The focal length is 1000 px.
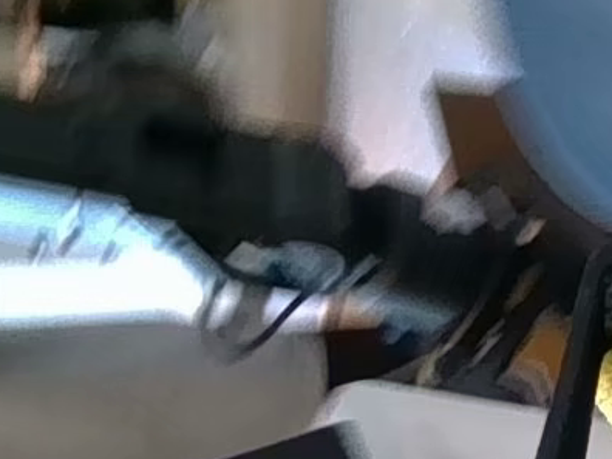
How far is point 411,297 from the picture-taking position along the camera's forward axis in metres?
0.617

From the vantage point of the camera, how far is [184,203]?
56.4 centimetres

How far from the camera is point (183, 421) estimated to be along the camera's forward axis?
1.196 m

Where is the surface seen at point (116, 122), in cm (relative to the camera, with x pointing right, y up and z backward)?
(-9.2, 5.4, -56.3)

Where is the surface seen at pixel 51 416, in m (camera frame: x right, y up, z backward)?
(-0.267, -0.207, -1.192)

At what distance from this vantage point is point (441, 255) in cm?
61.4

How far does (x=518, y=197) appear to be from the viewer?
0.651m

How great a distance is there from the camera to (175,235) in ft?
1.838

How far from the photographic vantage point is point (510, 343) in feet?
2.025

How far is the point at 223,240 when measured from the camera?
57.5cm

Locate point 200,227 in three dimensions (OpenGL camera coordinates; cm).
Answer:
(-5.2, 0.1, -57.0)

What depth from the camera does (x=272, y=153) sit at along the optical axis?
23.17 inches
